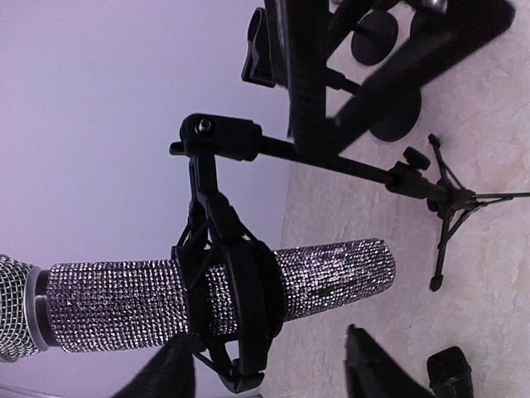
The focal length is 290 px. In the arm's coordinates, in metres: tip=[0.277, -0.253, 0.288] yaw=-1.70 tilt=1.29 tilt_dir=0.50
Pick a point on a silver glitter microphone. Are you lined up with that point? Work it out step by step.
Silver glitter microphone: pixel (127, 304)
Where the gripper would land, going straight down: (269, 344)
Gap right in the image ≈ -0.028 m
Gap up in the image ≈ 0.013 m
Image right, in the arm's axes = (cos(yaw), sin(yaw)) = (cos(-1.70), sin(-1.70)) = (-0.129, -0.992)
Image up, in the arm's axes = (-sin(yaw), cos(yaw)) = (0.992, -0.129)
Move = gap right · image right + gap up · image up = -0.028 · (-0.129, -0.992) + 0.013 · (0.992, -0.129) = (0.017, 0.026) m
New position = tip + move = (0.277, -0.253) + (0.017, 0.026) = (0.294, -0.227) m
Length of the move = √(0.017² + 0.026²) = 0.031 m
Lined up (within 0.02 m)? 0.031 ≥ 0.02, so no
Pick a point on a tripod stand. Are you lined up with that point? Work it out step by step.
Tripod stand: pixel (234, 138)
Where the gripper would land, going straight down: (269, 344)
Gap right in the image ≈ -0.016 m
Gap up in the image ≈ 0.095 m
Image right, in the arm's axes = (cos(yaw), sin(yaw)) = (cos(-1.70), sin(-1.70)) = (-0.129, -0.992)
Image up, in the arm's axes = (-sin(yaw), cos(yaw)) = (0.992, -0.129)
Move = gap right · image right + gap up · image up = -0.016 · (-0.129, -0.992) + 0.095 · (0.992, -0.129) = (0.096, 0.004) m
New position = tip + move = (0.277, -0.253) + (0.096, 0.004) = (0.373, -0.249) m
Length of the move = √(0.096² + 0.004²) = 0.096 m
Lined up (within 0.02 m)? 0.096 ≥ 0.02, so no
